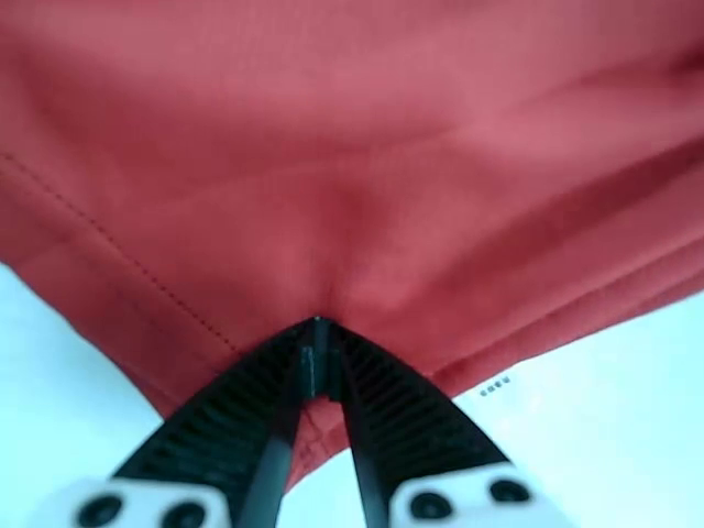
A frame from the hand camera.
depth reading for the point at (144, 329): 12 cm.
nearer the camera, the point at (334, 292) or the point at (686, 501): The point at (334, 292).
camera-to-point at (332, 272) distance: 12 cm.
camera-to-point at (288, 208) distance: 11 cm.
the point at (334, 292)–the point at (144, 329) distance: 5 cm.
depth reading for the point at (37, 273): 11 cm.
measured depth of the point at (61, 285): 11 cm.
